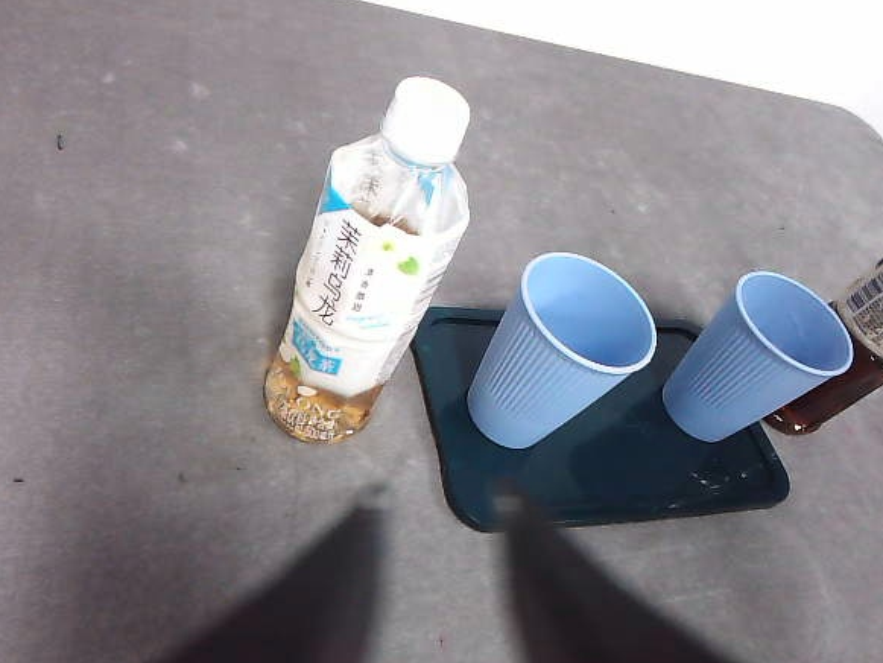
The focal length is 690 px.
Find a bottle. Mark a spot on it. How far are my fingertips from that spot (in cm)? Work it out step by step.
Where the fingertips would meet: at (448, 503), depth ≈ 12.3 cm
Bottle: at (392, 210), depth ≈ 27.1 cm
Ahead = object depth − fingertip depth = 27.1 − 12.3 = 14.8 cm
Right of the fingertips ≈ -2.1 cm
Down from the fingertips ≈ -8.0 cm
Distance = √(ahead² + right² + down²) = √(14.8² + (-2.1)² + (-8.0)²) = 17.0 cm
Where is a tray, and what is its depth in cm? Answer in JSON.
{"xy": [619, 464], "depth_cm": 45.6}
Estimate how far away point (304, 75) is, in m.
0.598
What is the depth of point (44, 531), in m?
0.315
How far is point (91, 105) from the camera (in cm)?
48.5
